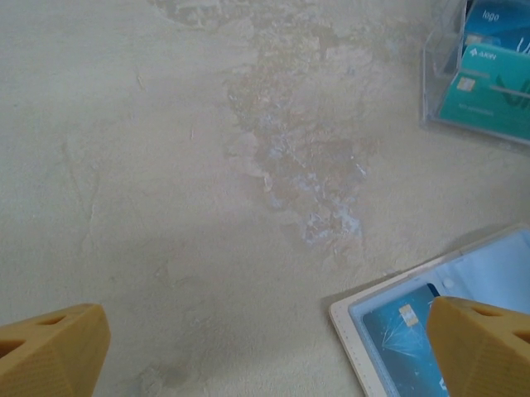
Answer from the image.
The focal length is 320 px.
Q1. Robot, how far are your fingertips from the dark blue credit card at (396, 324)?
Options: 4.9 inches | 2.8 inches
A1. 4.9 inches

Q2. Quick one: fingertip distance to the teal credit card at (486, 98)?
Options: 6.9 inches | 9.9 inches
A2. 9.9 inches

